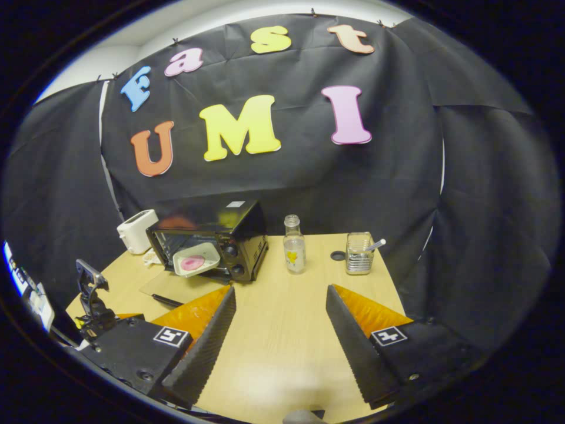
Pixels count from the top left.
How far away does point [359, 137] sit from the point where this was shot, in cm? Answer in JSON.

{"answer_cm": 64.8}

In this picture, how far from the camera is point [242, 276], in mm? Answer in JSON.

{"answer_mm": 484}

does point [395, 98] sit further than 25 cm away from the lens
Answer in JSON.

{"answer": true}

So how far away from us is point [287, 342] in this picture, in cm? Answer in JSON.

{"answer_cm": 30.3}

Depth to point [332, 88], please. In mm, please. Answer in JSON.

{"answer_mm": 583}

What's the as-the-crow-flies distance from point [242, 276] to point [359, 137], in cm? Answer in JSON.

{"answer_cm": 69.9}

